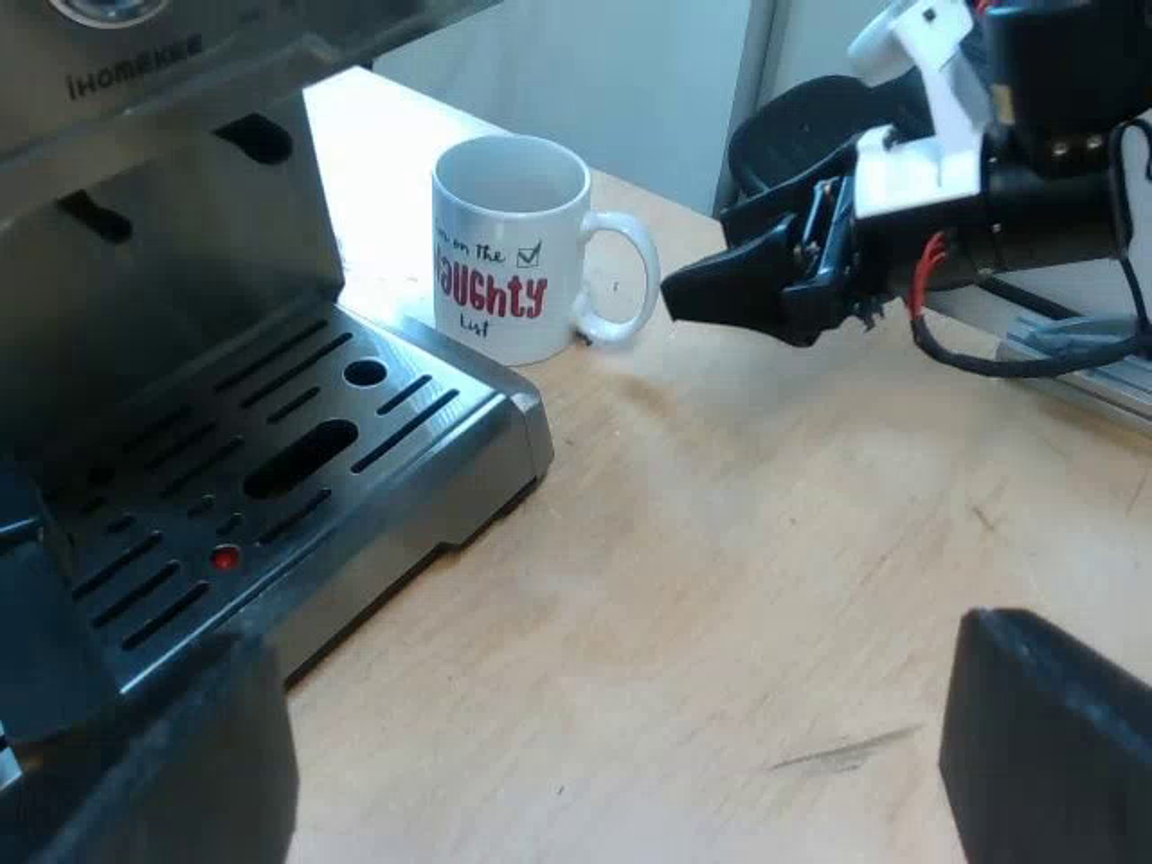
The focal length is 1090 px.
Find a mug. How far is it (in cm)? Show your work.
Position in the image: (513, 220)
Edge pixels: (434, 250), (656, 250)
Apparent size = 656 - 434 = 222 px
Physical size ≈ 11.3 cm
Depth = focal length · physical size / apparent size = 1090 · 11.3 / 222 = 55.5 cm
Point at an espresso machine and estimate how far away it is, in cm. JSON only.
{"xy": [234, 458], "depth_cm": 44.0}
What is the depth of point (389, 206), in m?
0.694
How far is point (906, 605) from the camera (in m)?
0.490
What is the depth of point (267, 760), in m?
0.111
